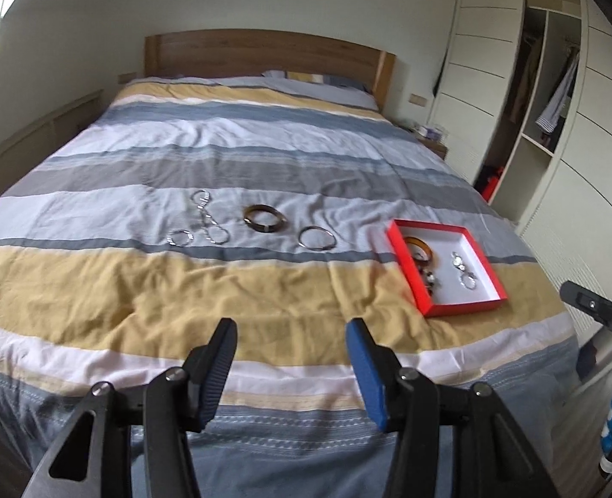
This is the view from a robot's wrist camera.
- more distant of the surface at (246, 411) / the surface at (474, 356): The surface at (474, 356).
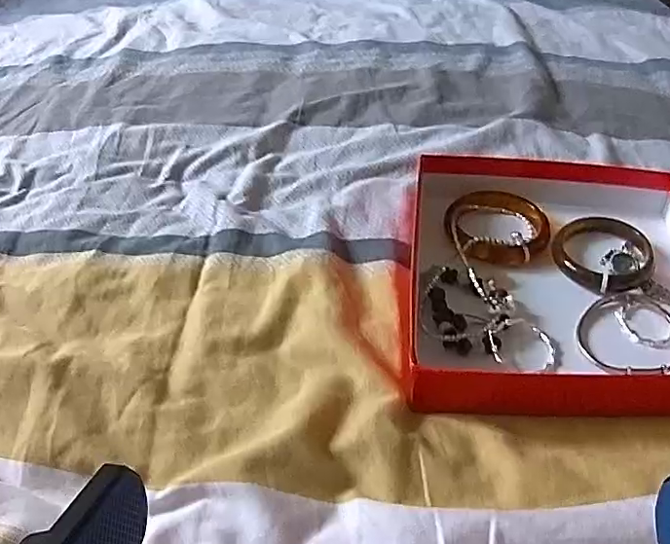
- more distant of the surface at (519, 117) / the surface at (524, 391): The surface at (519, 117).
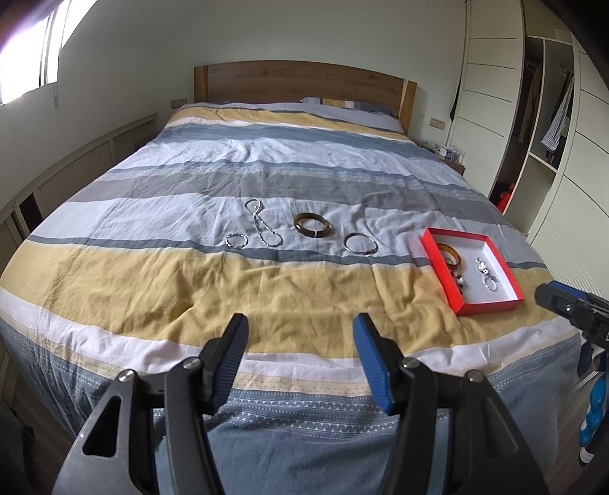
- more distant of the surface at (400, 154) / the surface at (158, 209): The surface at (400, 154).
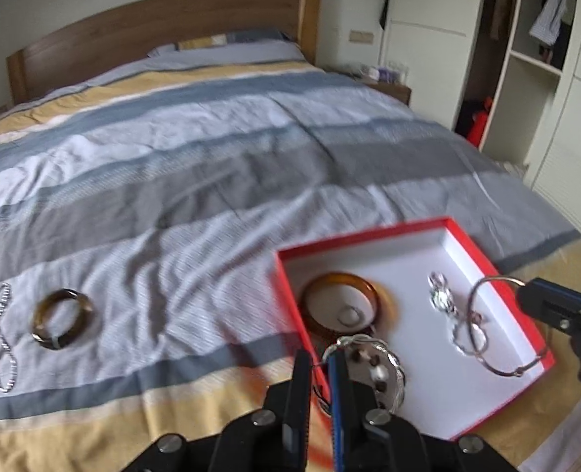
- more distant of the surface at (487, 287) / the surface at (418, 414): The surface at (487, 287).
